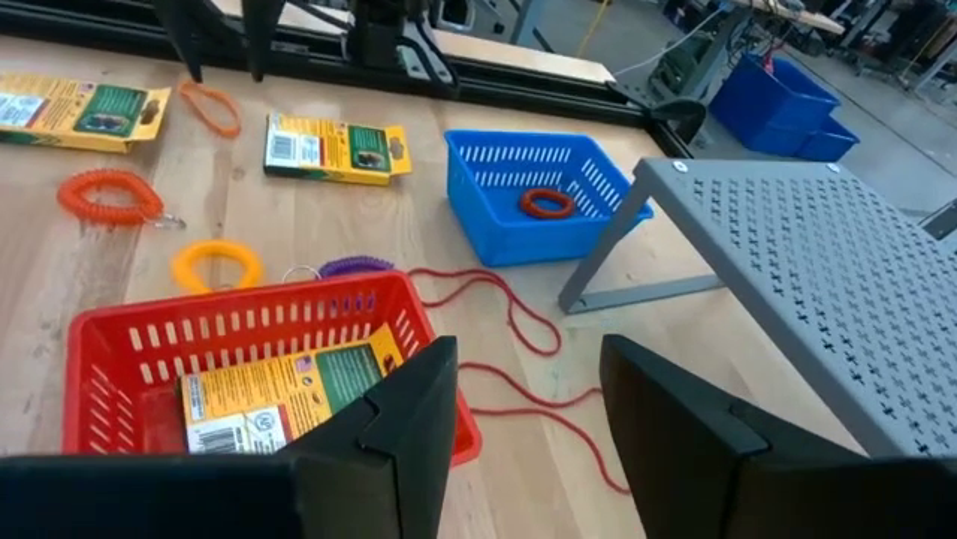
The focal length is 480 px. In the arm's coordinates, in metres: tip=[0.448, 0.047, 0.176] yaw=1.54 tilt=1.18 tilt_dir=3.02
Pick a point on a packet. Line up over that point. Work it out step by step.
Packet: at (284, 393)
Going straight down, the gripper lands: below the picture
Offset right in the picture ≈ -0.079 m
Offset up in the picture ≈ 0.072 m
Picture right, in the arm's axes = (cos(yaw), sin(yaw)) = (cos(1.54), sin(1.54)) = (0.031, 1.000)
Picture up, in the arm's axes = (-sin(yaw), cos(yaw)) = (-1.000, 0.031)
Move = offset right × picture right + offset up × picture up = -0.079 × (0.031, 1.000) + 0.072 × (-1.000, 0.031) = (-0.074, -0.077) m
Target = tip + move = (0.448, 0.047) + (-0.074, -0.077) = (0.374, -0.030) m
Distance to move = √((-0.074)² + (-0.077)²) = 0.107 m
Lined up before moving (within 0.02 m)? 0.107 ≥ 0.02, so no
